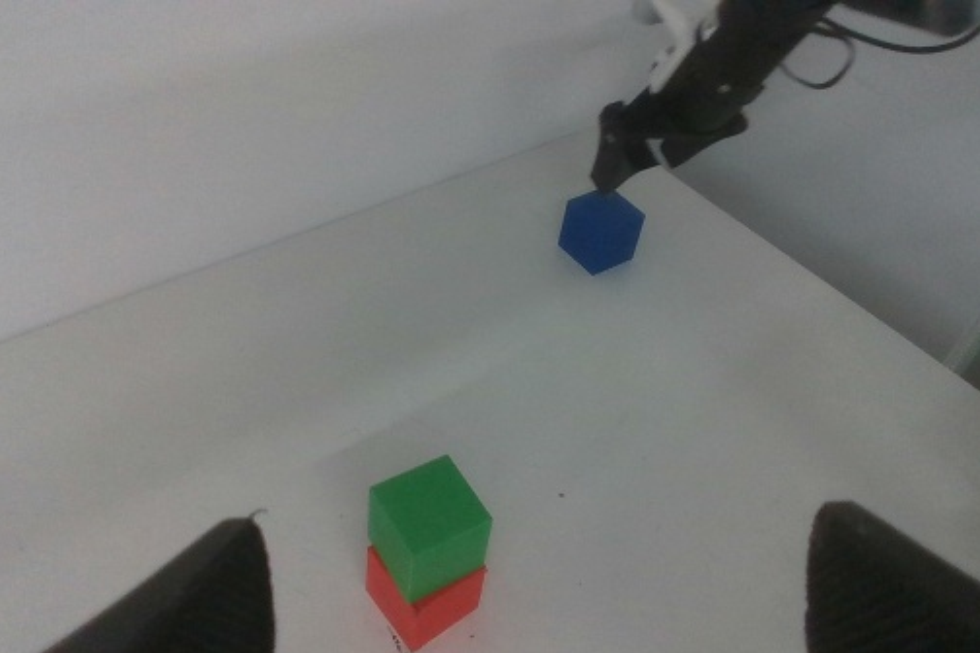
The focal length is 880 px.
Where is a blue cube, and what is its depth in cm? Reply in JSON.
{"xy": [601, 224], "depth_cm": 75.3}
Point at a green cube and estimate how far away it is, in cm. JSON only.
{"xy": [428, 525], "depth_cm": 46.4}
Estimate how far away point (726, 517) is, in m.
0.63
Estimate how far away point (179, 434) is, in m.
0.64
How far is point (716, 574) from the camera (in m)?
0.59
